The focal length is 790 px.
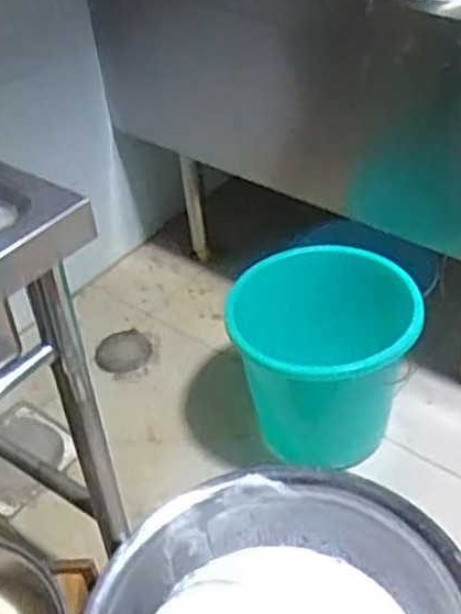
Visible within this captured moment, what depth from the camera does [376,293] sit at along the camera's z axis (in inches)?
54.14

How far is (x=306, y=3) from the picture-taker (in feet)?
4.556

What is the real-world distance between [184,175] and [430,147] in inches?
30.31

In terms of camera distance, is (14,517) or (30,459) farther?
(14,517)

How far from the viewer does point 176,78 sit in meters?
1.589

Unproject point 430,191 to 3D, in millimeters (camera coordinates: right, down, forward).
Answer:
(347, -200, 1335)

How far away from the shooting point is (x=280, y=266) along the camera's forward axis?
1.451 meters

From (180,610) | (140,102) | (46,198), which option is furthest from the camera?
(140,102)

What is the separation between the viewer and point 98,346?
184.1 cm

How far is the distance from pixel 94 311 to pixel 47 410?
0.294 m

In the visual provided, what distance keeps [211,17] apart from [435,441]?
0.930 m

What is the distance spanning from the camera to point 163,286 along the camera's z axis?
194.0 centimetres

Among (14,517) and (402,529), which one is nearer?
(402,529)

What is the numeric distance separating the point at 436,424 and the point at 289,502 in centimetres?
41.1

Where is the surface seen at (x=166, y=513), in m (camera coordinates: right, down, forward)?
(-0.099, 0.324, 1.285)

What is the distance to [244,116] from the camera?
5.492 ft

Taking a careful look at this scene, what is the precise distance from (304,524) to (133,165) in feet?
3.059

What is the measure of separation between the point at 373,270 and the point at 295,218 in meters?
0.747

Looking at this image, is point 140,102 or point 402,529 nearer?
point 402,529

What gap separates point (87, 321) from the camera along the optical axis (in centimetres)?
186.7

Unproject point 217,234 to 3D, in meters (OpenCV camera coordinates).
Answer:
(-0.035, -0.197, 2.126)

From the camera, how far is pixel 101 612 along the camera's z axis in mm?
1195

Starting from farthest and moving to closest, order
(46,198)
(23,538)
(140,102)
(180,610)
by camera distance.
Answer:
(140,102) > (23,538) > (180,610) > (46,198)
